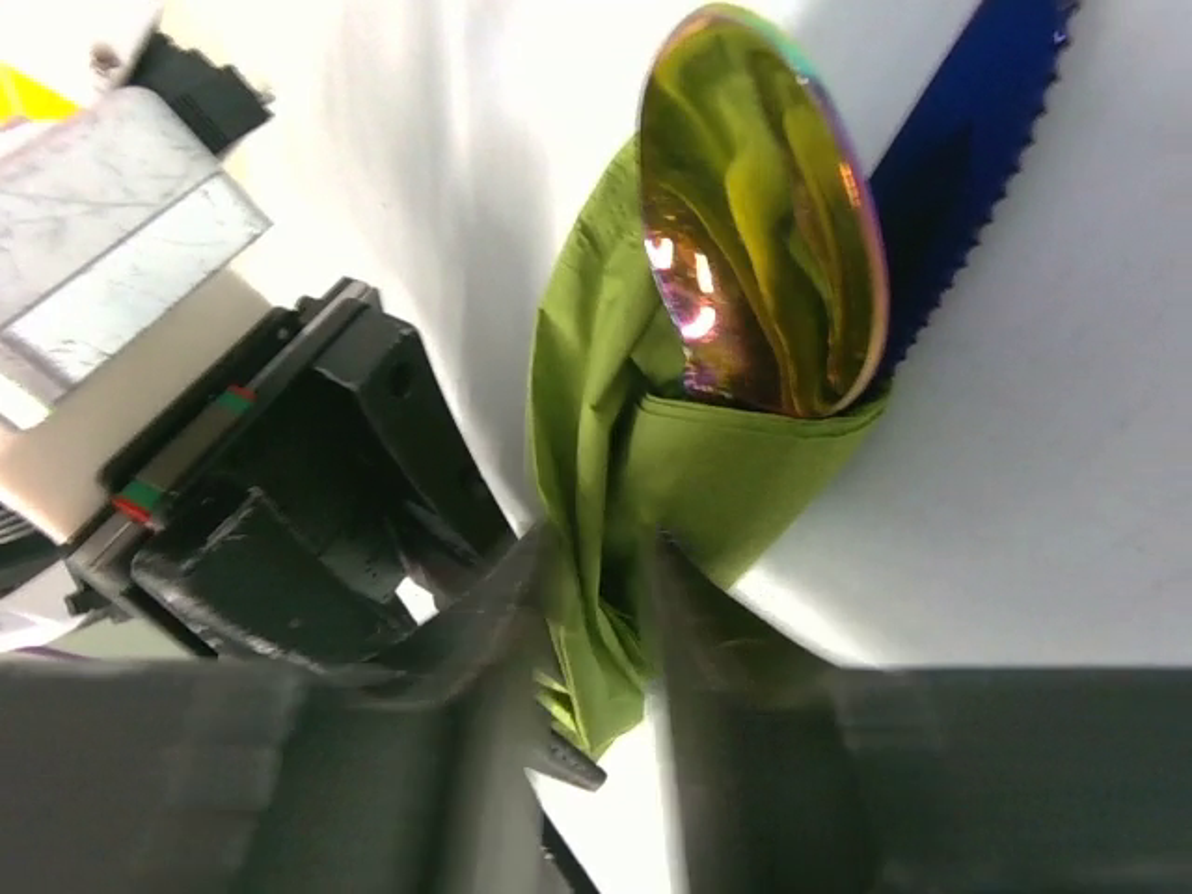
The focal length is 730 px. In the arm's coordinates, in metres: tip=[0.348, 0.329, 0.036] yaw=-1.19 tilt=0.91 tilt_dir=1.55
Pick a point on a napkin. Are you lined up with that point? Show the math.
Napkin: at (615, 464)
Going straight down, the gripper lands at: (598, 534)
Offset right in the image ≈ 0.006 m
Offset up in the image ≈ 0.020 m
Image right, in the arm's axes = (cos(yaw), sin(yaw)) = (cos(-1.19), sin(-1.19)) = (0.372, -0.928)
Image up, in the arm's axes = (-sin(yaw), cos(yaw)) = (0.928, 0.372)
Move = offset right × image right + offset up × image up = 0.006 × (0.372, -0.928) + 0.020 × (0.928, 0.372) = (0.021, 0.002) m
Target = tip + move = (0.348, 0.329) + (0.021, 0.002) = (0.369, 0.331) m
Distance to move = √(0.021² + 0.002²) = 0.021 m
Lined up (within 0.02 m)? 0.021 ≥ 0.02, so no
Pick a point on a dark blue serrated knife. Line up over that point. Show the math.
Dark blue serrated knife: at (978, 149)
Going straight down, the gripper lands at: (598, 534)
Offset right in the image ≈ 0.051 m
Offset up in the image ≈ 0.079 m
Image right, in the arm's axes = (cos(yaw), sin(yaw)) = (cos(-1.19), sin(-1.19)) = (0.372, -0.928)
Image up, in the arm's axes = (-sin(yaw), cos(yaw)) = (0.928, 0.372)
Move = offset right × image right + offset up × image up = 0.051 × (0.372, -0.928) + 0.079 × (0.928, 0.372) = (0.092, -0.018) m
Target = tip + move = (0.348, 0.329) + (0.092, -0.018) = (0.440, 0.311) m
Distance to move = √(0.092² + (-0.018)²) = 0.094 m
Already lined up (within 0.02 m)? 0.094 ≥ 0.02, so no
